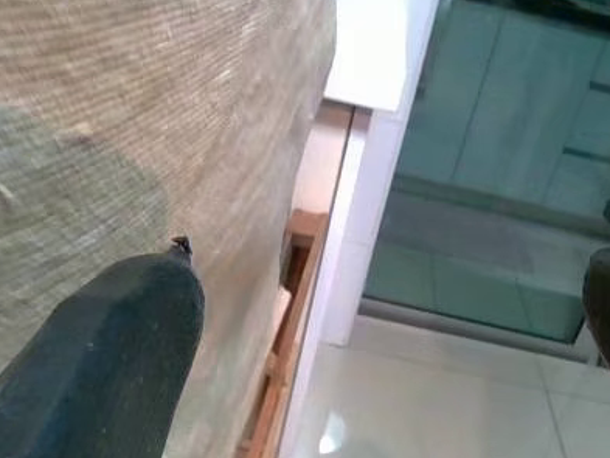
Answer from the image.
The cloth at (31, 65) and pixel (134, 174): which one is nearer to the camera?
cloth at (31, 65)
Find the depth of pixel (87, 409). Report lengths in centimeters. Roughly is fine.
6
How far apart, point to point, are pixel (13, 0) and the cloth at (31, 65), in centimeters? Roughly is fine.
1
